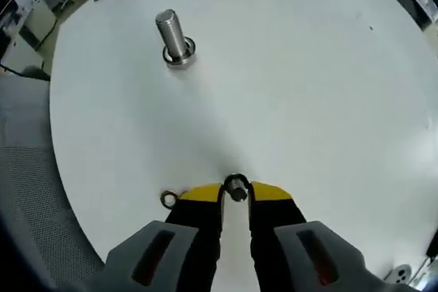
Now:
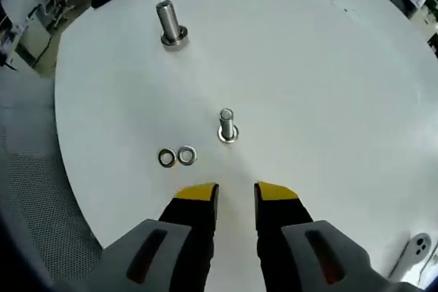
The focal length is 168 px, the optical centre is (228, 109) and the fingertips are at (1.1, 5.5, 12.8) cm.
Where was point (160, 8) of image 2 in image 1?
[161, 22]
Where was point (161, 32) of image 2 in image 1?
[164, 46]
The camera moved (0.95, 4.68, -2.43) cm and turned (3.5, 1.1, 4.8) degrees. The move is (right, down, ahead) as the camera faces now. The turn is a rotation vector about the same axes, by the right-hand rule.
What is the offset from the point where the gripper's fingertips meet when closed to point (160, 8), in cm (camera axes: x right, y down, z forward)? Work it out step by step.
Same point in image 1: (161, 22)
Lens distortion: too large to triangulate
Estimated depth ≈ 14.2 cm
Right of the camera ≈ -7.1 cm
Down from the camera ≈ -10.6 cm
Offset = (right, down, depth) − fingertips = (-7.1, -10.6, 14.2) − (1.1, 5.5, 12.8) = (-8.2, -16.1, 1.4) cm
Would the fingertips close on that exact spot? no
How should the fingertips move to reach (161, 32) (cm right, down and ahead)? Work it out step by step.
Same point in image 1: (164, 46)
Lens distortion: too large to triangulate
Estimated depth ≈ 21.4 cm
Right of the camera ≈ -9.8 cm
Down from the camera ≈ -11.4 cm
Offset = (right, down, depth) − fingertips = (-9.8, -11.4, 21.4) − (1.1, 5.5, 12.8) = (-10.9, -16.9, 8.6) cm
Would the fingertips close on that exact spot? no
